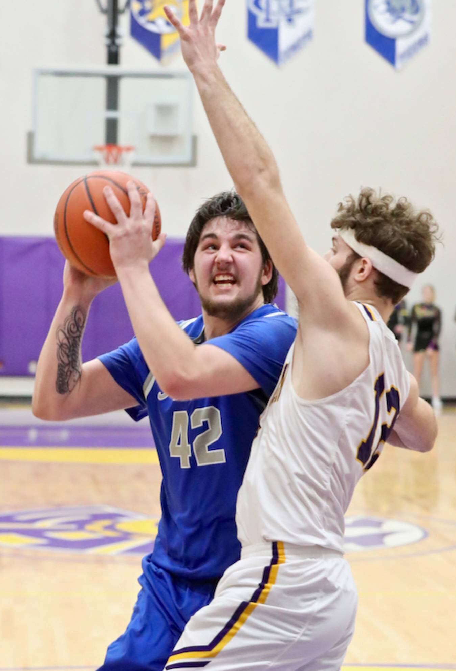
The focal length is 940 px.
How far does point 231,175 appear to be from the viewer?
7.48ft

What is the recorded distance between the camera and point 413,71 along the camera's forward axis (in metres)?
17.5

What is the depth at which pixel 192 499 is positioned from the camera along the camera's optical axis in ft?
8.81

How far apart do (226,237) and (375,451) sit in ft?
2.48

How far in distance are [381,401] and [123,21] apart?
51.4 ft

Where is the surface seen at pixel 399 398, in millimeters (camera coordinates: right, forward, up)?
(472, 2570, -173)

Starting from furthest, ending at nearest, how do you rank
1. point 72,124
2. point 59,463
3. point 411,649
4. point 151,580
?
point 72,124
point 59,463
point 411,649
point 151,580

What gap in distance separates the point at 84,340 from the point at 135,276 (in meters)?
13.5

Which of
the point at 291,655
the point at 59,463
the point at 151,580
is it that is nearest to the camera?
the point at 291,655

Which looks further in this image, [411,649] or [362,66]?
[362,66]

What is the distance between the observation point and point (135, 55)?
666 inches

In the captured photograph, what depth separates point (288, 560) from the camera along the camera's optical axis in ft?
7.53

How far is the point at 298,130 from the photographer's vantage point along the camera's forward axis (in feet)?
56.6

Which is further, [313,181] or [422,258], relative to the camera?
[313,181]

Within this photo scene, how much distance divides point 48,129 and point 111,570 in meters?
11.2

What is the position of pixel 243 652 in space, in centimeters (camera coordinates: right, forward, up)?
(4, 226, -77)

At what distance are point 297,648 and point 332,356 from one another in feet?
2.35

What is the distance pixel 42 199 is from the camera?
55.0ft

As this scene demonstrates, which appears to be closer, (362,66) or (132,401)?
(132,401)

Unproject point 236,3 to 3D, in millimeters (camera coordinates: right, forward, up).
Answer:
(147, 16905, 5987)

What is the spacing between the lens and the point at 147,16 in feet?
54.2

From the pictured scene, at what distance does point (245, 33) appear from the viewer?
17.0 m

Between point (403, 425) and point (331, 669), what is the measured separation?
0.76 m
